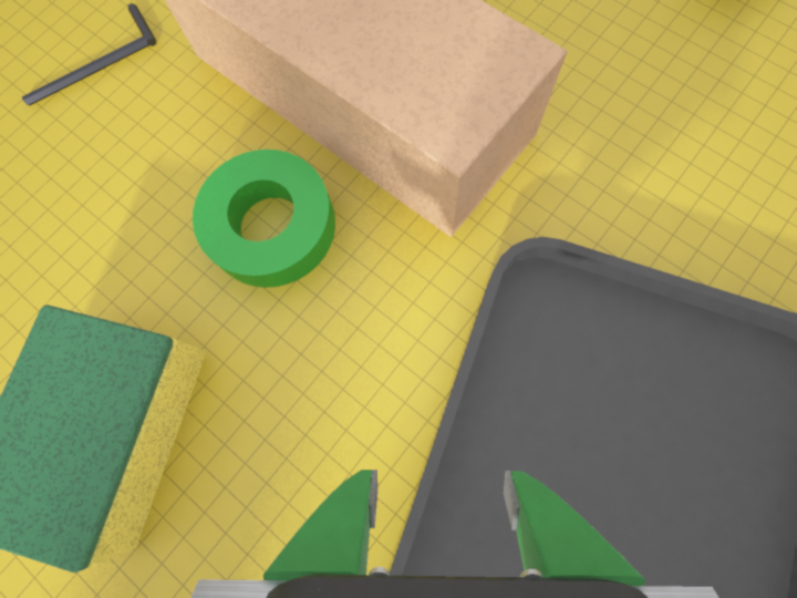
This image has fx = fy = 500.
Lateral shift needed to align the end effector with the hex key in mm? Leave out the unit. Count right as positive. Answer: -188
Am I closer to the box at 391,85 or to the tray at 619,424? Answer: tray
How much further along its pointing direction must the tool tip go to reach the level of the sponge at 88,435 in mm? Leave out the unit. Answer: 25
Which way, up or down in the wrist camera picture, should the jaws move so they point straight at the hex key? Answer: up
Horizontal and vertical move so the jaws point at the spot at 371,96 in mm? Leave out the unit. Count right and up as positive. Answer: (-27, 118)
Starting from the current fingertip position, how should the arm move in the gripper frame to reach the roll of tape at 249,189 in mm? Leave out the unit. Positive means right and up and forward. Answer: (-90, 76, 115)
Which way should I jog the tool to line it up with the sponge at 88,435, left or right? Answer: left
